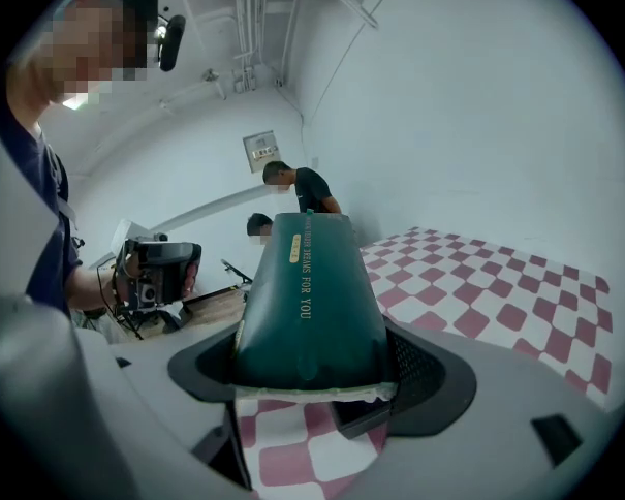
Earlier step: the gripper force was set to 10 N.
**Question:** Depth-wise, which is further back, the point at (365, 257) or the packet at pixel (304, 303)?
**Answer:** point at (365, 257)

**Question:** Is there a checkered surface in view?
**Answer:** Yes, there is a checkered surface in view.

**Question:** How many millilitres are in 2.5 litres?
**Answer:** There are 2,500 millilitres in 2.5 litres.

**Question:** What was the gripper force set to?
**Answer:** The gripper force was set to 10 N.

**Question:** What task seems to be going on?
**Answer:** The gripper seems to be picking up or moving an item over a table.

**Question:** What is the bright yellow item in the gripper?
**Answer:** The item in the gripper is dark green rather than yellow, and it looks like a packet or container with gold lettering.

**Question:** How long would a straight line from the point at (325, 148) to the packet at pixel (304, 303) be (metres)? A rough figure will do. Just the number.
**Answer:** 1.9

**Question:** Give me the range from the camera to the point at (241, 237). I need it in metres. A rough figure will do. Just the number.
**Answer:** 2.3

